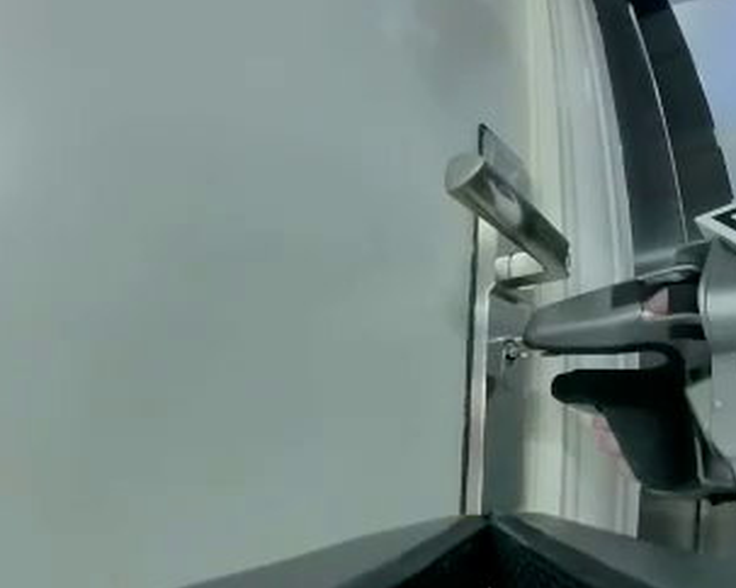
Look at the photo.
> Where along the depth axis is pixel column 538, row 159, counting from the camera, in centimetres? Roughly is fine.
34 centimetres
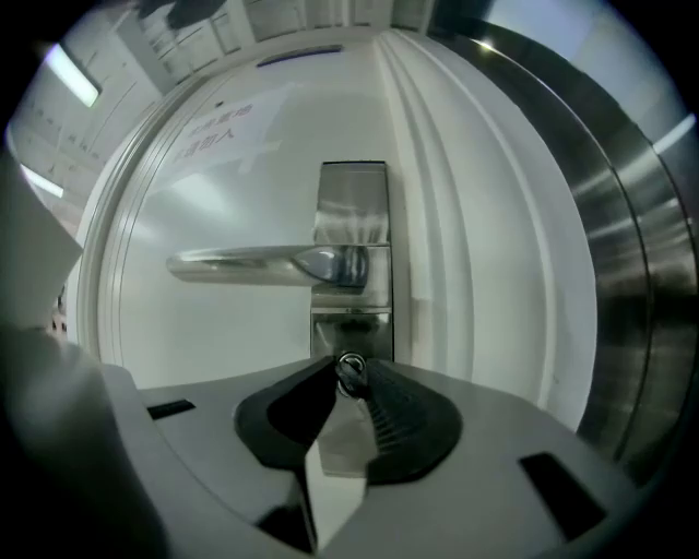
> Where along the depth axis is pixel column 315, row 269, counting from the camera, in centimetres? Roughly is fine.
7 centimetres
